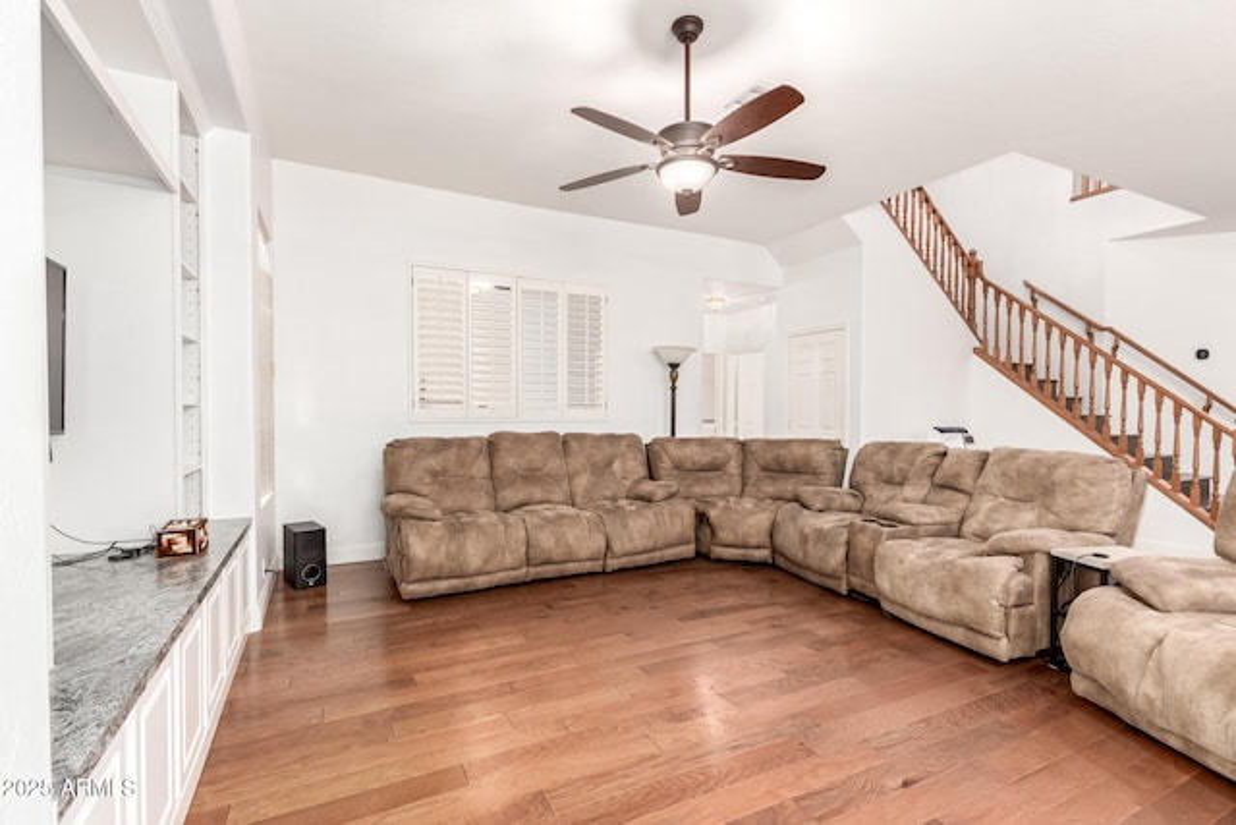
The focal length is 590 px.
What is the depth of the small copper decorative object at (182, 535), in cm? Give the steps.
Edges: (155, 537), (208, 537)
Physical span ~ 20.6 cm
Apparent span = 208 - 155 = 53 px
Depth = focal length * physical span / apparent span = 590 * 20.6 / 53 = 229.3 cm
